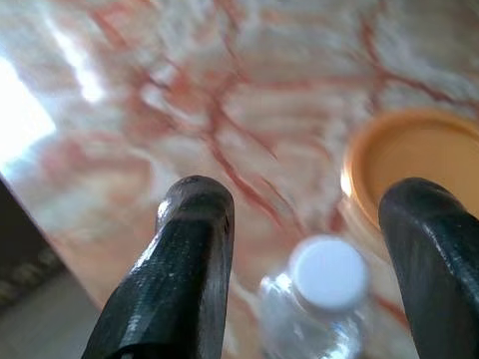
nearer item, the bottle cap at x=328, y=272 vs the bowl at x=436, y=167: the bottle cap
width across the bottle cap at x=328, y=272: 3 centimetres
